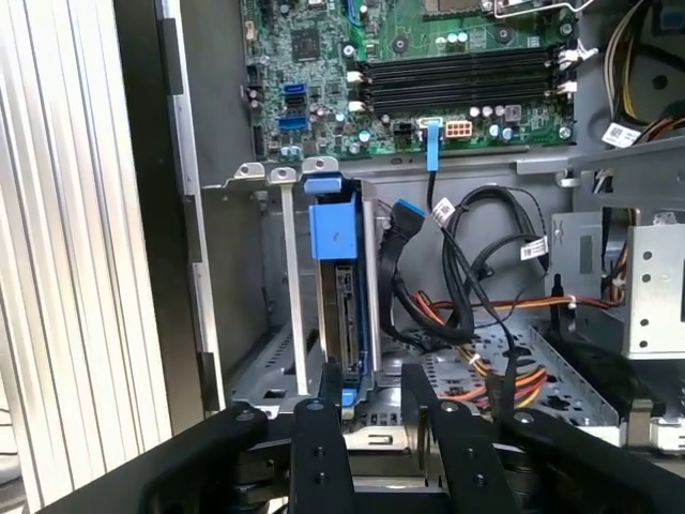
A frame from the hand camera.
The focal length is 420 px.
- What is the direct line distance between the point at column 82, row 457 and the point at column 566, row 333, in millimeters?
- 468 mm.
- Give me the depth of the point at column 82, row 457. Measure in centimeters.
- 42.8 cm.
